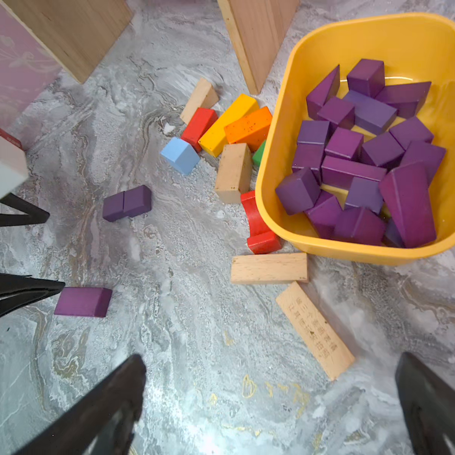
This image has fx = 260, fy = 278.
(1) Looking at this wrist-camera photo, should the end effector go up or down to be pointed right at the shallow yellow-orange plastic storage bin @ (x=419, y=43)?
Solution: Up.
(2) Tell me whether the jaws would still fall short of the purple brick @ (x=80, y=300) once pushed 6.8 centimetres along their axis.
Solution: Yes.
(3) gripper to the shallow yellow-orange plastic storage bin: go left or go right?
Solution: Right.
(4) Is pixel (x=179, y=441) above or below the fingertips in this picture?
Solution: Below.
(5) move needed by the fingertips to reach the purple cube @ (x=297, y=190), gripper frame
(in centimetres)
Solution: Right 2.7 centimetres, up 0.7 centimetres and forward 16.4 centimetres.
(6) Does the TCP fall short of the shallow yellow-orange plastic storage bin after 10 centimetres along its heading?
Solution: Yes.
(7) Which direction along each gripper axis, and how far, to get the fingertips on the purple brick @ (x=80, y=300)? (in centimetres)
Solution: Left 20.9 centimetres, down 11.1 centimetres and forward 15.4 centimetres.
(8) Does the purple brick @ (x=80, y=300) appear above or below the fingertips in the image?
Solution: Above.
